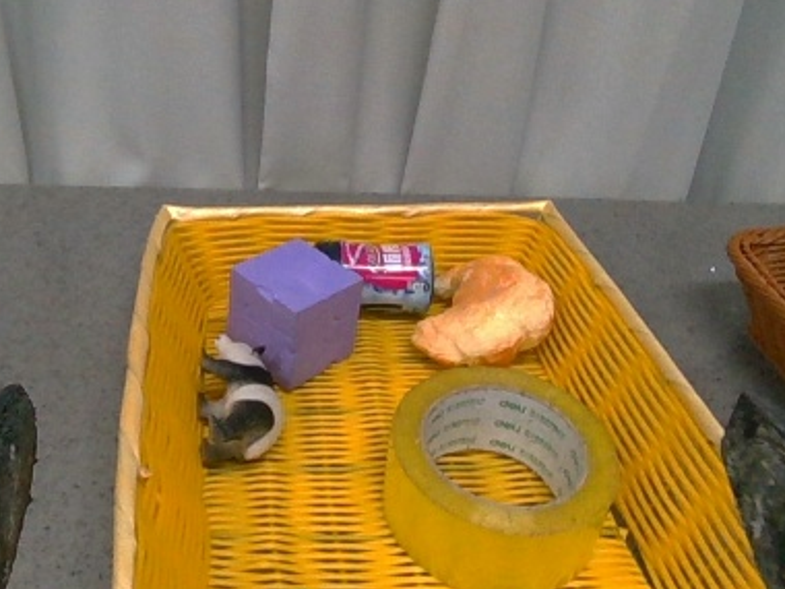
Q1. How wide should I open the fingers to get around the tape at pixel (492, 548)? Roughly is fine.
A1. 10 cm

